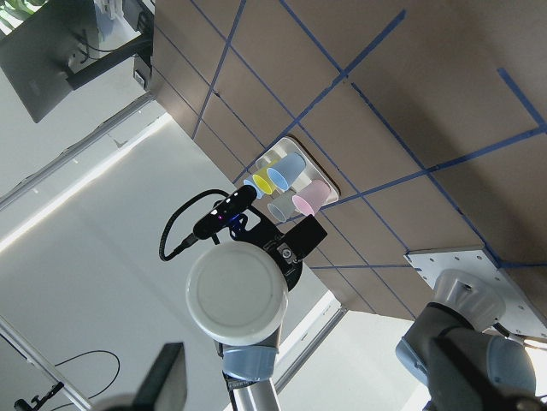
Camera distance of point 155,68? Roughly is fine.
It's 134 centimeters away.
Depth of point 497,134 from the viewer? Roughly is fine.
The camera is 58 centimeters from point 497,134.
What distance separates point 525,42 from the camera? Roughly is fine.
Roughly 47 centimeters from the viewpoint.
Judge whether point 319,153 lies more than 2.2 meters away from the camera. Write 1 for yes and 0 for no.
0
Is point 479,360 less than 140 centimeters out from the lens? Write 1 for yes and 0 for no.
1
